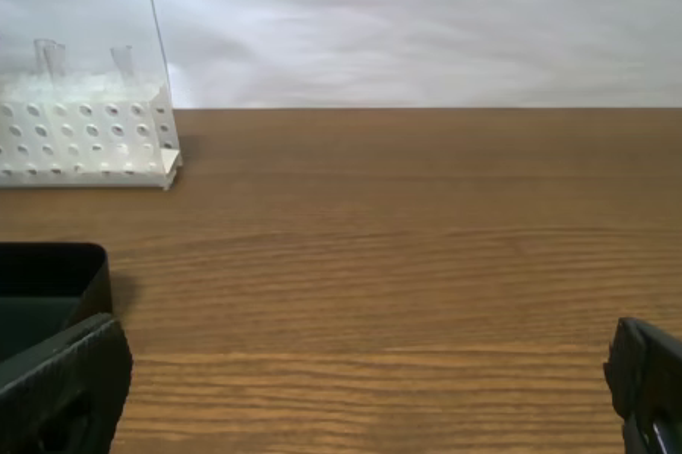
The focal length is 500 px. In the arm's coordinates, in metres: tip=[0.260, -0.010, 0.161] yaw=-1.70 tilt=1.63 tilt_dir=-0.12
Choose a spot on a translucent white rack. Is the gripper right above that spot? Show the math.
Translucent white rack: pixel (73, 129)
Spot straight below the gripper: below the picture
Offset right in the picture: about -0.273 m
Offset up in the picture: about 0.302 m
Picture right, in the arm's axes = (cos(yaw), sin(yaw)) = (cos(-1.70), sin(-1.70)) = (-0.129, -0.992)
Picture up, in the arm's axes = (-sin(yaw), cos(yaw)) = (0.992, -0.129)
Move = offset right * picture right + offset up * picture up = -0.273 * (-0.129, -0.992) + 0.302 * (0.992, -0.129) = (0.335, 0.232) m
Target = tip + move = (0.260, -0.010) + (0.335, 0.232) = (0.595, 0.222) m
Length of the move = sqrt(0.335^2 + 0.232^2) = 0.407 m
Lined up (within 0.02 m)? 0.407 >= 0.02, so no
